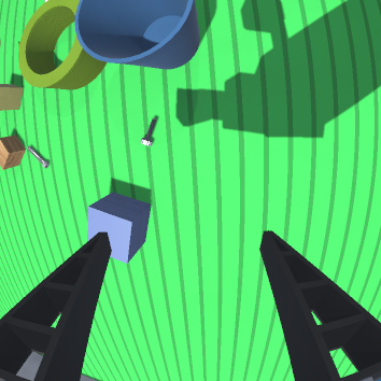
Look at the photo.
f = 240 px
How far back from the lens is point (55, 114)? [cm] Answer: It's 25.2 cm away.
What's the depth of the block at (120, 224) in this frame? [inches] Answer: Around 8.4 in.
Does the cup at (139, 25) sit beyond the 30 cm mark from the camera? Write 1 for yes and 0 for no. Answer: 0
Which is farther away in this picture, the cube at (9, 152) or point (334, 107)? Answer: That's the cube at (9, 152).
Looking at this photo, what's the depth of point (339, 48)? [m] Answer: I'd say 0.169 m.
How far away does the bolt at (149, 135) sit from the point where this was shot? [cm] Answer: It's about 22.7 cm away.
